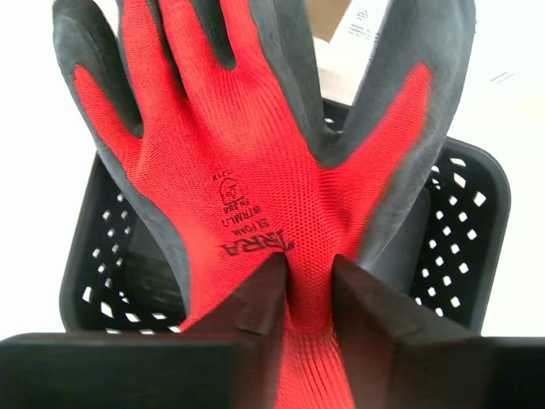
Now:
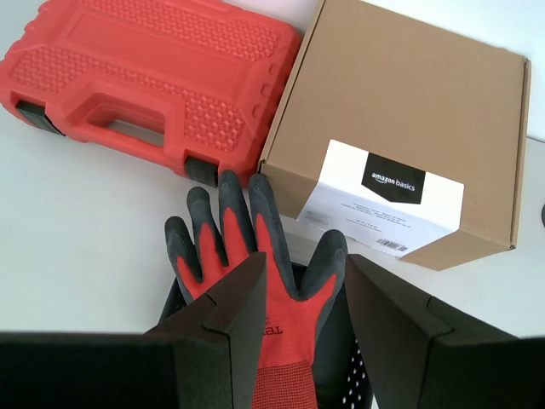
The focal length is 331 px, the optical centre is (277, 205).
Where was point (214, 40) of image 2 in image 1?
out of view
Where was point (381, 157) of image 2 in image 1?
out of view
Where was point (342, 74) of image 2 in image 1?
out of view
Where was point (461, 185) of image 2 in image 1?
out of view
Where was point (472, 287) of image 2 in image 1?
out of view
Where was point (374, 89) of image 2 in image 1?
out of view
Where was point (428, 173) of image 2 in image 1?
out of view
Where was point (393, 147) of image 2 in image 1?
out of view
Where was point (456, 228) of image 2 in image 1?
out of view
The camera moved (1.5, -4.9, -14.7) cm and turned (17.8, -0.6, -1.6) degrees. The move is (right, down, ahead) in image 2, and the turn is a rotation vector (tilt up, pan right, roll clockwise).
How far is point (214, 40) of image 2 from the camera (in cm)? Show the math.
Same point in image 1: out of view, so can't triangulate
Estimated depth ≈ 35.4 cm
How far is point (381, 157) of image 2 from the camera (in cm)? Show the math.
Same point in image 1: out of view, so can't triangulate
Estimated depth ≈ 27.8 cm
